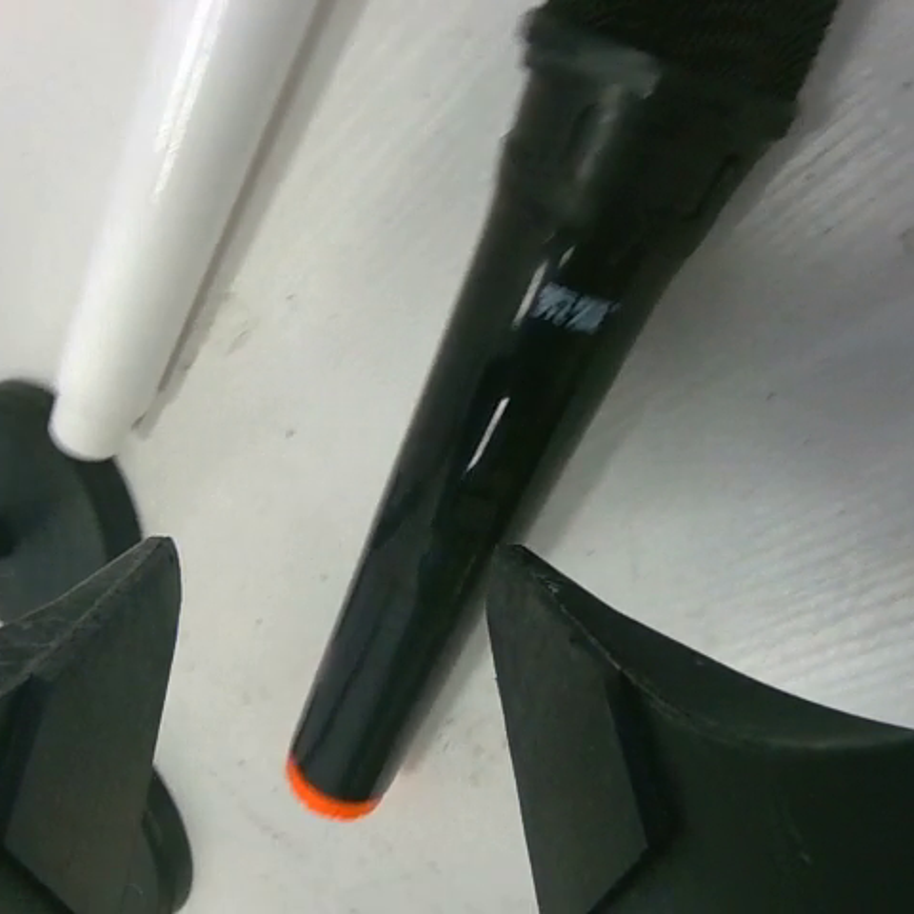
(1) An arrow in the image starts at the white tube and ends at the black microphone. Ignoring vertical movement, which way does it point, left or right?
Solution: Right
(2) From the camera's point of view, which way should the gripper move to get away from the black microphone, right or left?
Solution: Left
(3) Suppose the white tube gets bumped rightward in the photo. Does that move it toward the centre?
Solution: Yes
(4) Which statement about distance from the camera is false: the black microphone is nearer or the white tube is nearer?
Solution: The white tube is nearer
